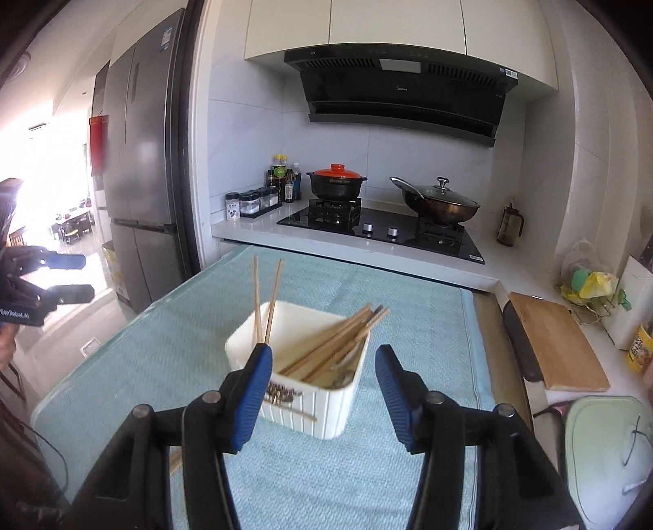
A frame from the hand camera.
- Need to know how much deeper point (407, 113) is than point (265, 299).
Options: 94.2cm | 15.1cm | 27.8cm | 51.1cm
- 27.8cm
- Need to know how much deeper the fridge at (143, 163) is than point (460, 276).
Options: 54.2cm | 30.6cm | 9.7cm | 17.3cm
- 17.3cm
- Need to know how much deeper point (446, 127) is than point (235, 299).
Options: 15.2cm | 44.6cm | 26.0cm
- 26.0cm
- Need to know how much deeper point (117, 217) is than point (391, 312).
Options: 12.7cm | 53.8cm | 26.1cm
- 53.8cm
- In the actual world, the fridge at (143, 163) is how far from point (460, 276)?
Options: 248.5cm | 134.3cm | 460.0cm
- 134.3cm
